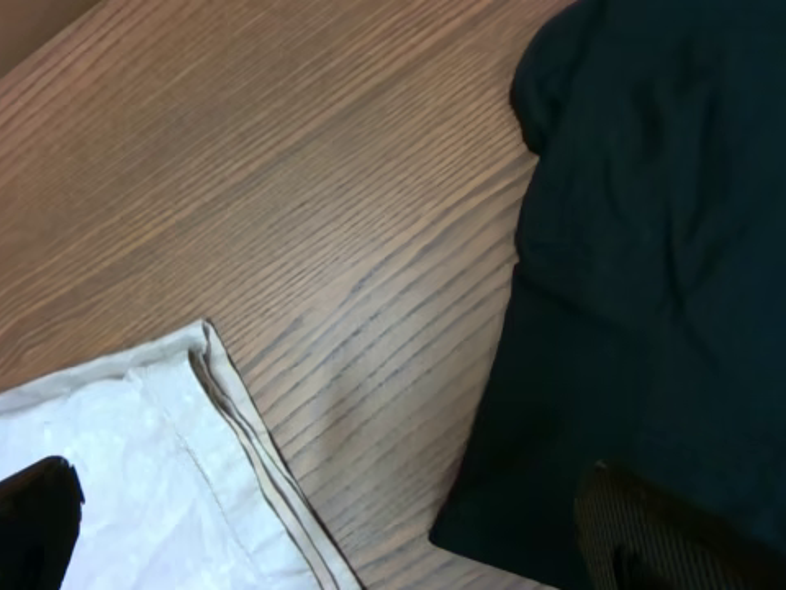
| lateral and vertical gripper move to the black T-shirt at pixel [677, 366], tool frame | Right: 17.1 cm, down: 7.0 cm. |
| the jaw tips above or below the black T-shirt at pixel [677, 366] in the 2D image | Below. |
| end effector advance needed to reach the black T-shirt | 15.1 cm. |
